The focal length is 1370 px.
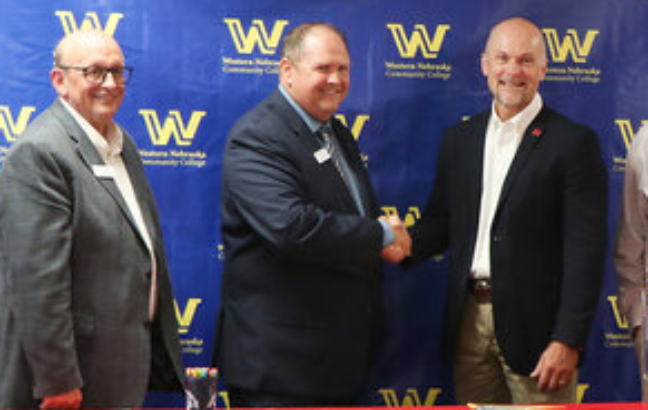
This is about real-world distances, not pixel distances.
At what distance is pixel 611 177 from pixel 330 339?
1487 millimetres

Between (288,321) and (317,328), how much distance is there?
0.09 m

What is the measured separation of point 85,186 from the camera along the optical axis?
12.9 ft

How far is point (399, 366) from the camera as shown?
513 cm

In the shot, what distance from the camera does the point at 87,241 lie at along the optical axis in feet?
12.9

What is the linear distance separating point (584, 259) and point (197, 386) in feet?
4.99

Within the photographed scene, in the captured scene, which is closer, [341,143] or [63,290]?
[63,290]

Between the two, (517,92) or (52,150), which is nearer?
(52,150)

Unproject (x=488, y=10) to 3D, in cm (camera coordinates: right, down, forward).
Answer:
(62, -73, 514)

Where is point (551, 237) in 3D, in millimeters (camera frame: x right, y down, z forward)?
(761, 108, 4559)

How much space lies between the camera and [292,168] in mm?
4375

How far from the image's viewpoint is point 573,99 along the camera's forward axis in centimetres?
520

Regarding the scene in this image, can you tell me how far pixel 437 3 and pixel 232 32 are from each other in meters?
0.77

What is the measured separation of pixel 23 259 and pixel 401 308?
1.75 meters

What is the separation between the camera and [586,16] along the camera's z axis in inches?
204

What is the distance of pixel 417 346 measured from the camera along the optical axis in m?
5.14

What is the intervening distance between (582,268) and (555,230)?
7.1 inches

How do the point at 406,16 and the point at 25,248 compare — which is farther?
the point at 406,16

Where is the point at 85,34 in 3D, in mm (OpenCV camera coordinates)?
(-684, -489, 4043)

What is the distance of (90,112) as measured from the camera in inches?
161

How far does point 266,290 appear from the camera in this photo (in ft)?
14.3
